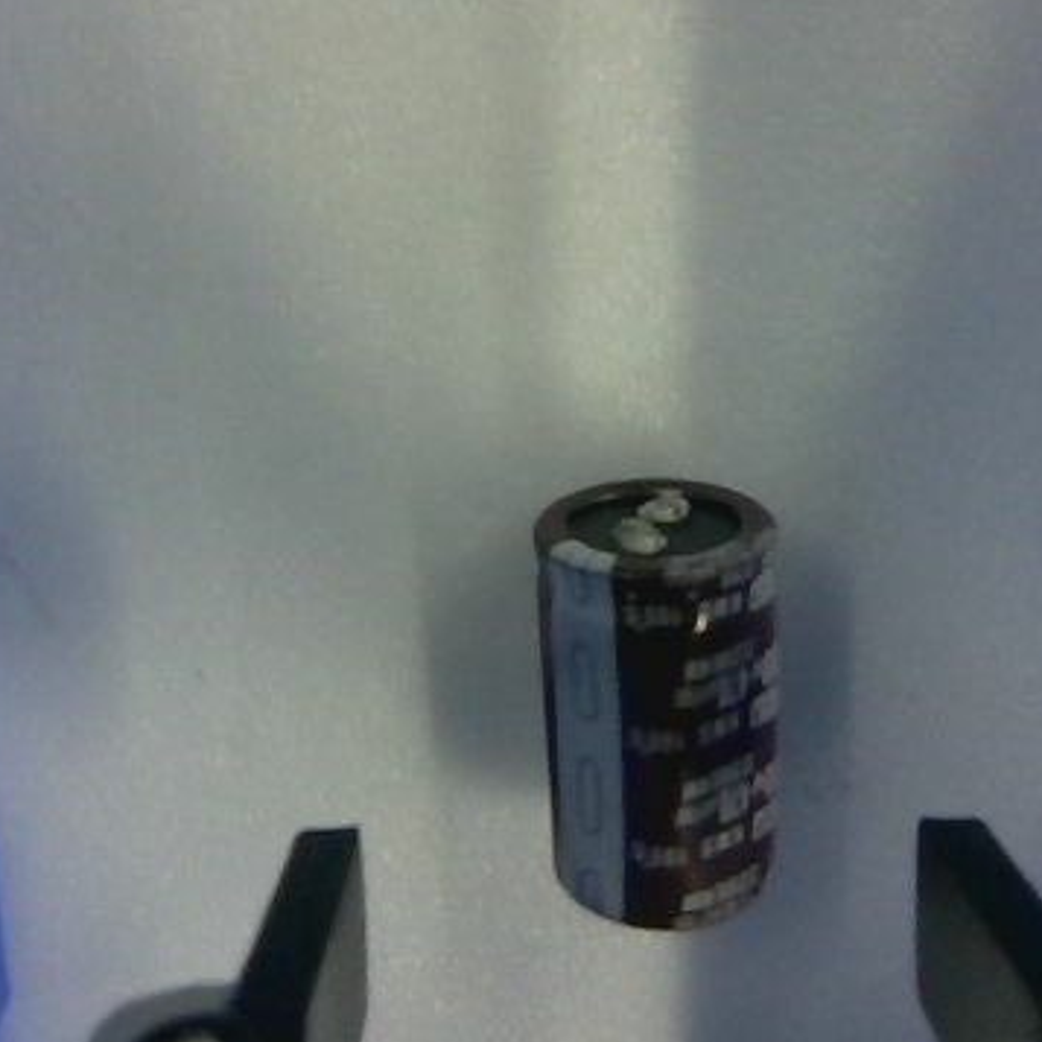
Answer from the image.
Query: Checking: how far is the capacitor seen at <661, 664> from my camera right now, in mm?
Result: About 173 millimeters
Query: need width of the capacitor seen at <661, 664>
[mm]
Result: About 32 millimeters
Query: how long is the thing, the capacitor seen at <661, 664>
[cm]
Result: About 6.1 centimeters
